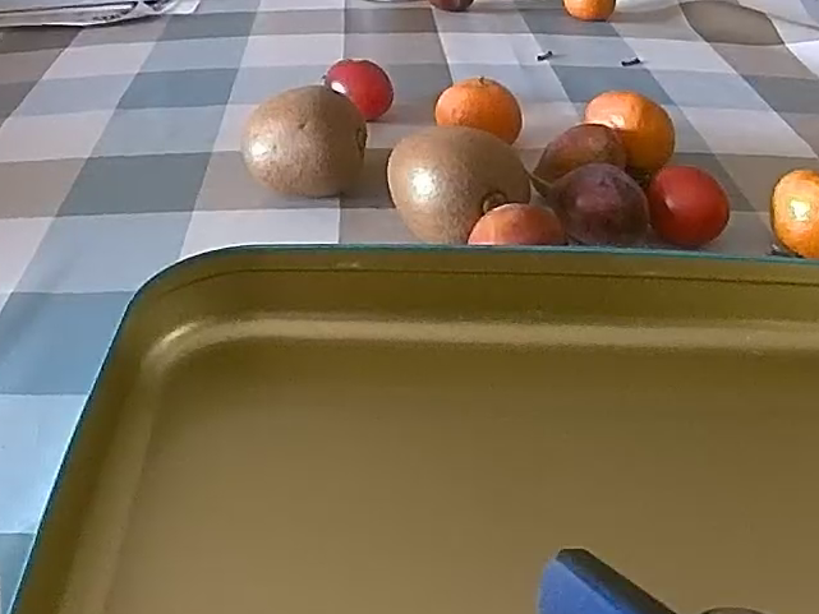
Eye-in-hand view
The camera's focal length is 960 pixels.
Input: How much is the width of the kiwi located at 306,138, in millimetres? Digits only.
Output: 54
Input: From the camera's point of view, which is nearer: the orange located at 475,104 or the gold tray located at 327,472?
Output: gold tray
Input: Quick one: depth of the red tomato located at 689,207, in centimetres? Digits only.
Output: 36.1
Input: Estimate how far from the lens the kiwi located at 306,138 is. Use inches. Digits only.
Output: 15.7
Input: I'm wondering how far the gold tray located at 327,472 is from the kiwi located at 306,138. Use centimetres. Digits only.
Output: 17.3
